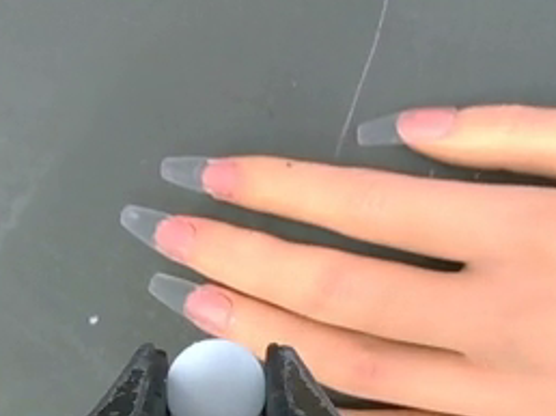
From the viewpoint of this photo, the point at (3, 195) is 229 mm away.
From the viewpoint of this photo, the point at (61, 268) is 224 mm away.
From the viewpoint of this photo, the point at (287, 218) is 219 mm away.
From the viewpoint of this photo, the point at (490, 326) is 185 mm away.
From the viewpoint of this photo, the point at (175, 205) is 224 mm away.
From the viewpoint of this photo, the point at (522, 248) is 186 mm away.
